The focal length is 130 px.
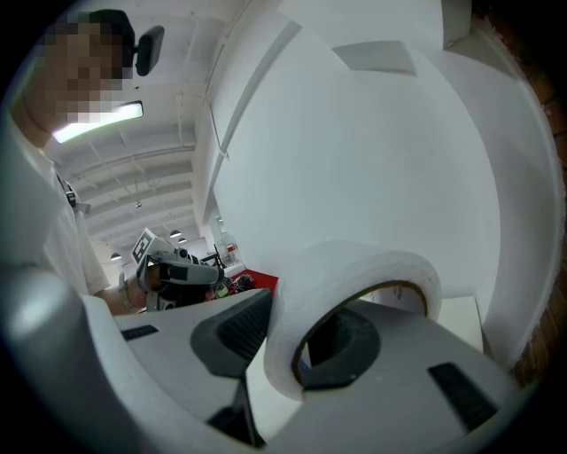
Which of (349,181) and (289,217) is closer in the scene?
(349,181)

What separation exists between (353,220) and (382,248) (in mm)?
153

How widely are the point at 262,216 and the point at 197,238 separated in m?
6.243

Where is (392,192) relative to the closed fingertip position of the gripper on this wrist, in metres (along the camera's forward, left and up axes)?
(0.255, -0.351, 0.156)

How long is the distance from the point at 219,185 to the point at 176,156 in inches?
91.37

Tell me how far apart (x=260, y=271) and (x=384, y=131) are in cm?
150.9

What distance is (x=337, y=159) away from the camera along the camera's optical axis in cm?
47.5

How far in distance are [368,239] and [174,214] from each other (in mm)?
6574

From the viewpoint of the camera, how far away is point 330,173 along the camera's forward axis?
1.711 feet

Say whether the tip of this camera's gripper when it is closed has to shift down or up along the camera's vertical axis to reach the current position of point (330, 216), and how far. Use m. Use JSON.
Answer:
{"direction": "up", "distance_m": 0.088}

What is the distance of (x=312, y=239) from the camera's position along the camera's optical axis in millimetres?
703

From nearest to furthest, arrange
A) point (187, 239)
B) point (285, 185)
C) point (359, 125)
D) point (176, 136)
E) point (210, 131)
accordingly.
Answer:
1. point (359, 125)
2. point (285, 185)
3. point (210, 131)
4. point (176, 136)
5. point (187, 239)

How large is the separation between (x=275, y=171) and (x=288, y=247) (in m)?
0.500

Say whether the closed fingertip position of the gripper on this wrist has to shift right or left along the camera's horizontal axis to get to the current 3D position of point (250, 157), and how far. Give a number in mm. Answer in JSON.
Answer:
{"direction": "left", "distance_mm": 269}

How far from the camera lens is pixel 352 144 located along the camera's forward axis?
413 mm

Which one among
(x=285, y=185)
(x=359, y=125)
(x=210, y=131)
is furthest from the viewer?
(x=210, y=131)

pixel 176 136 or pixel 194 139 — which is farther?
pixel 194 139

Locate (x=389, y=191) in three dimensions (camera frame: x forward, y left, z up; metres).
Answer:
(0.367, -0.338, 0.109)

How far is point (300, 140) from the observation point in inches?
22.79

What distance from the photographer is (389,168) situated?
0.347 m

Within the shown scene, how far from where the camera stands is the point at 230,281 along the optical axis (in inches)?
48.89

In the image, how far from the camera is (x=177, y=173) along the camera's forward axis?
2949mm

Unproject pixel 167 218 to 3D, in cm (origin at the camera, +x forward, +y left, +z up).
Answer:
(456.4, 495.1, 25.4)

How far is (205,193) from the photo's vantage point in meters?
2.426

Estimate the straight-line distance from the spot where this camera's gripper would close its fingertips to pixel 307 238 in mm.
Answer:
634

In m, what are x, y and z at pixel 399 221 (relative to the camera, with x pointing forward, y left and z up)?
(0.365, -0.374, 0.011)

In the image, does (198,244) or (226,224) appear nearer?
(226,224)
